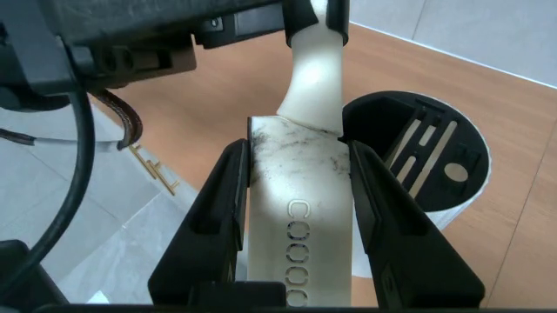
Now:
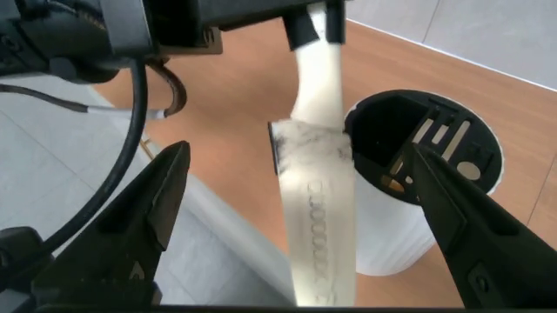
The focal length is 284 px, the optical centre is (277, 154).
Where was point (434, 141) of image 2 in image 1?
[421, 143]
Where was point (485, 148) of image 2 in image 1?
[471, 148]
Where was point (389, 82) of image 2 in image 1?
[379, 80]
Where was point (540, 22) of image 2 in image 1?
[527, 16]
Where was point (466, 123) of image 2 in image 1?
[454, 124]
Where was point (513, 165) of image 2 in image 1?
[504, 161]
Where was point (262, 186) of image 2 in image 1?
hidden
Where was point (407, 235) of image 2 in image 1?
hidden
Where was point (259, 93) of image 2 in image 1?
[249, 95]
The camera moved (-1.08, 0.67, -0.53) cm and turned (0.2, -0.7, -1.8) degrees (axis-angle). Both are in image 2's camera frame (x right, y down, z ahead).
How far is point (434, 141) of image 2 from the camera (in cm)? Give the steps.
Match in image 1: (421, 143)
Lens distortion: small
Corrected for the turn = (421, 143) rotated by (-0.2, 0.7, 1.8) degrees = (426, 149)
Parallax in x = 426 - 434 = -8 px, too small to triangulate
Depth ~ 26.2 cm
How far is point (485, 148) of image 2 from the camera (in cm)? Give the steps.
Match in image 1: (471, 148)
Lens distortion: small
Corrected for the turn = (471, 148) rotated by (-0.2, 0.7, 1.8) degrees = (476, 155)
Parallax in x = 476 - 485 = -9 px, too small to triangulate
Depth ~ 24.9 cm
